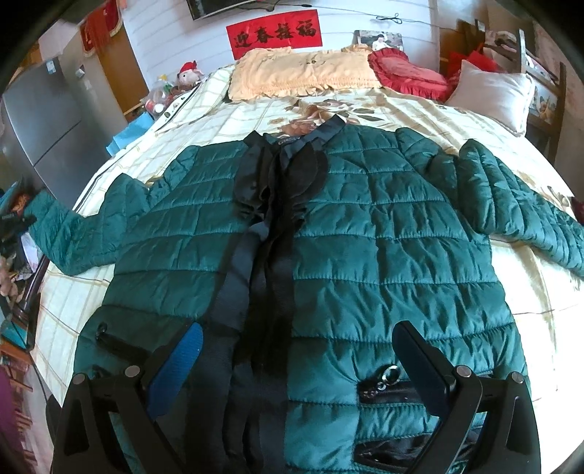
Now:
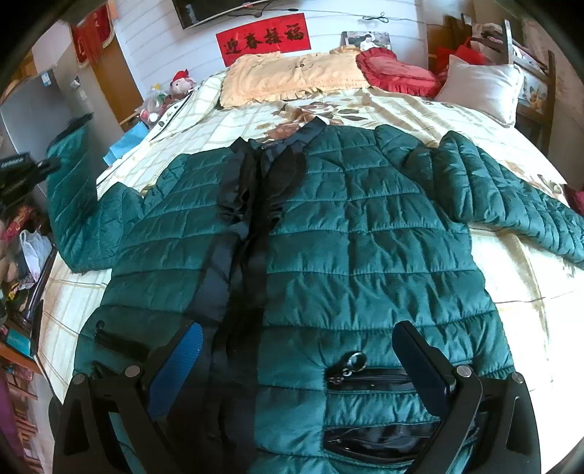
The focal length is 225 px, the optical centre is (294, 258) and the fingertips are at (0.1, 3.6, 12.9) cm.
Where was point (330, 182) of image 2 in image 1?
[354, 184]
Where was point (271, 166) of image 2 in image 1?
[289, 163]
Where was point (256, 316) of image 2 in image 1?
[284, 326]
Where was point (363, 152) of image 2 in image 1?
[386, 154]
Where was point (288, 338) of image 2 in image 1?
[320, 351]
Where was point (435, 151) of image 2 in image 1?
[457, 159]
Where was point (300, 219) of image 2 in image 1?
[326, 222]
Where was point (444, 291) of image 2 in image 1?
[470, 303]
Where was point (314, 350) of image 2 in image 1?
[347, 363]
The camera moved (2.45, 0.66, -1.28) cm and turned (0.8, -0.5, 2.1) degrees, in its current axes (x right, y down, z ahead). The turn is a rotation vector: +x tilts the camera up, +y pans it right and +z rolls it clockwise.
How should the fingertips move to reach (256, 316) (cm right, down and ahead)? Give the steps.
Match in image 1: (284, 326)
Lens distortion: small
Corrected for the turn = (284, 326) rotated by (-0.8, 0.5, -2.1) degrees = (288, 330)
Parallax in x = 288 − 256 = 32 px
Pixels from centre = 288 − 294 = -6 px
Depth = (focal length × move right − pixels from centre × move ahead) / parallax = (225 × 2.45 − (-6) × (-1.28)) / 32 = (551.25 − 7.68) / 32 = 543.57 / 32 = 17.0 cm
Right of the camera = (x − centre x) × depth / focal length = (256 − 294) × 17.0 / 225 = -2.9 cm
Down from the camera = (y − centre y) × depth / focal length = (316 − 258) × 17.0 / 225 = 4.4 cm
From the fingertips = (right, down, depth) − fingertips = (-2.9, 4.4, 17.0) − (0.1, 3.6, 12.9) = (-3.0, 0.8, 4.1) cm
Would the fingertips close on that exact spot? no
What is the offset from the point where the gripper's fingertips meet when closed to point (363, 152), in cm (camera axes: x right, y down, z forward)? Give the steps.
Match in image 1: (386, 154)
Lens distortion: too large to triangulate
Depth by eye ≈ 27.1 cm
Right of the camera ≈ 9.4 cm
Down from the camera ≈ -14.5 cm
From the fingertips = (right, down, depth) − fingertips = (9.4, -14.5, 27.1) − (0.1, 3.6, 12.9) = (9.3, -18.1, 14.2) cm
Would the fingertips close on that exact spot? no
